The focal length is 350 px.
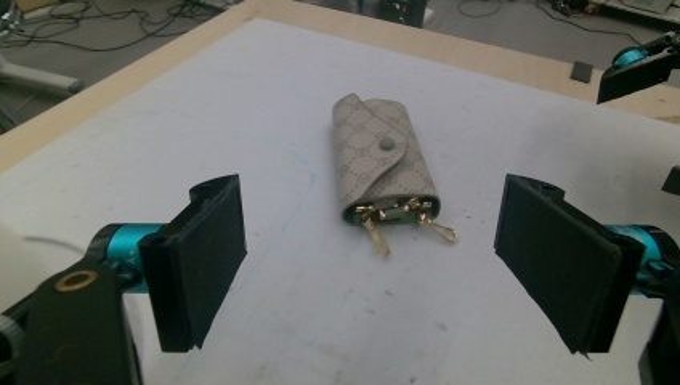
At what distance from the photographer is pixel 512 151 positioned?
285 mm

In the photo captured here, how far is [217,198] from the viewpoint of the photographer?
88mm

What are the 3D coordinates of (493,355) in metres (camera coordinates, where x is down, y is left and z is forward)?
(0.082, -0.077, 0.175)

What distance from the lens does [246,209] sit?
23.5 cm

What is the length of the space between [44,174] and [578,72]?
514mm

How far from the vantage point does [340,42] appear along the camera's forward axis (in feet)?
1.343

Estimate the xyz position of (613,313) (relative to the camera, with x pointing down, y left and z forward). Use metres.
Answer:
(0.024, -0.055, 0.069)

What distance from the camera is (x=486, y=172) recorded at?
0.879ft

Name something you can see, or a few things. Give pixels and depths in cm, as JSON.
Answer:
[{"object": "key pouch", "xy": [385, 161], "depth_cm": 22.5}]

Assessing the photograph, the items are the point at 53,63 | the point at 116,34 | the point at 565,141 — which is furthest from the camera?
the point at 116,34

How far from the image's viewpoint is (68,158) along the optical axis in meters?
0.262

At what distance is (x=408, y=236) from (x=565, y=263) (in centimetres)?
14.6

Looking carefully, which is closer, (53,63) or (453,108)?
(453,108)

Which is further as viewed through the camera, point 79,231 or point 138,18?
point 138,18

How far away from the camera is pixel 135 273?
2.96 inches

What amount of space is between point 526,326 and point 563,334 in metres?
0.125

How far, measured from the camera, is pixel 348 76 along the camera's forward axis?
0.359 m

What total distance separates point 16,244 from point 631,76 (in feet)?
1.296
